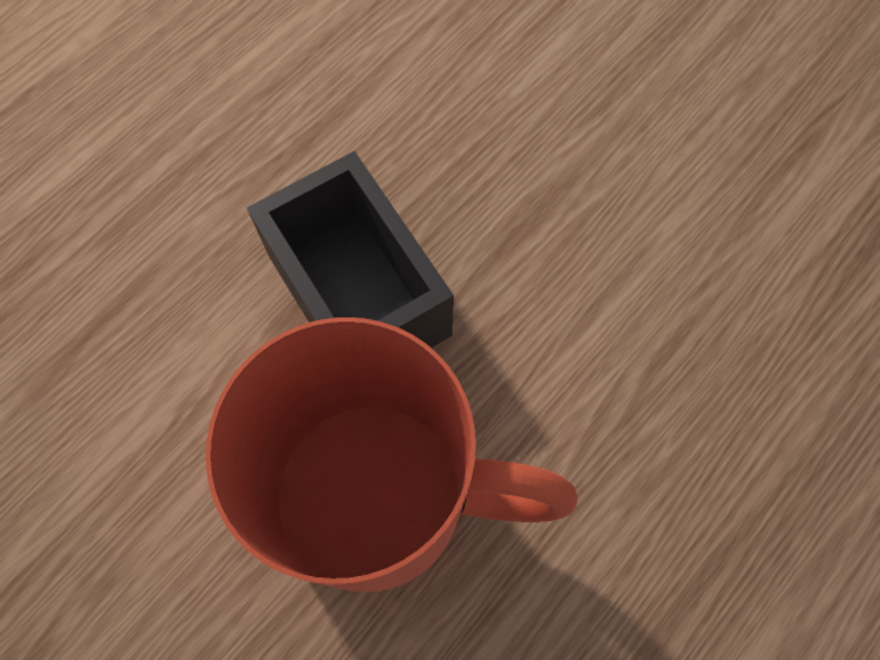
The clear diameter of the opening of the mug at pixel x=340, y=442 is 7 centimeters.
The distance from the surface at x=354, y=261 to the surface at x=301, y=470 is 9 centimeters.
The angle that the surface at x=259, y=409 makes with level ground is 89°.
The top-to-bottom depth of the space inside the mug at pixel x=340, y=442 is 9 centimeters.
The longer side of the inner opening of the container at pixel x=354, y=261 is 6 centimeters.
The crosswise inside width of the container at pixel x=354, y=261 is 4 centimeters.
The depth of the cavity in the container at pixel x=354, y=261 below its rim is 4 centimeters.
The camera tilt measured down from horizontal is 70°.
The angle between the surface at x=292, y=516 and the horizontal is 0°.
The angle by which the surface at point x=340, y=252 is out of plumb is 90°.
